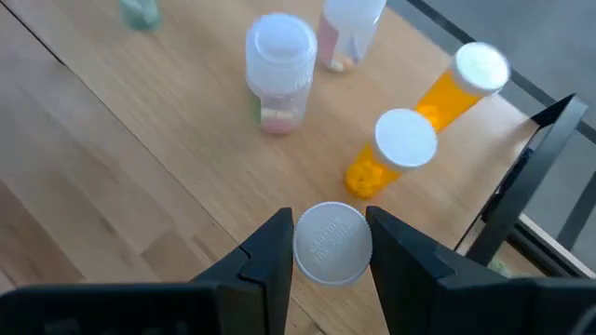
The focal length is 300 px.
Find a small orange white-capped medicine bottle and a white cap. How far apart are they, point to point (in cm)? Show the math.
Small orange white-capped medicine bottle: pixel (400, 150), depth ≈ 12.0 cm
White cap: pixel (331, 246), depth ≈ 9.4 cm
Gap in the image plane ≈ 4.3 cm
Depth gap = 12.0 - 9.4 = 2.6 cm
Total distance = sqrt(gap in the image plane^2 + depth gap^2) = sqrt(4.3^2 + 2.6^2) = 5.0 cm
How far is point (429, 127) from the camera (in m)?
0.126
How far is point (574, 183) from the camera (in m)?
1.213
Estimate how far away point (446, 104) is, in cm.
16.2
